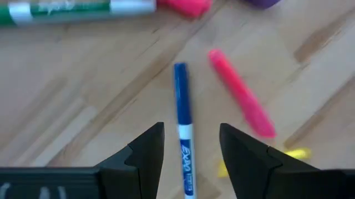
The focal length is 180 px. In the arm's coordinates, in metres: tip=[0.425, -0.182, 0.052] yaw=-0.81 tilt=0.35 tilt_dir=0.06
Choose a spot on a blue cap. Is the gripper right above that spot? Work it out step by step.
Blue cap: pixel (182, 122)
Spot straight below the gripper: (184, 123)
Error right in the image ≈ -0.001 m
Error up in the image ≈ 0.001 m
Image right, in the arm's axes = (cos(yaw), sin(yaw)) = (cos(-0.81), sin(-0.81)) = (0.689, -0.724)
Image up, in the arm's axes = (-sin(yaw), cos(yaw)) = (0.724, 0.689)
Move = error right × image right + error up × image up = -0.001 × (0.689, -0.724) + 0.001 × (0.724, 0.689) = (0.000, 0.001) m
Target = tip + move = (0.425, -0.182) + (0.000, 0.001) = (0.425, -0.181) m
Distance to move = √(0.000² + 0.001²) = 0.001 m
Lined up (within 0.02 m)? 0.001 < 0.02, so yes
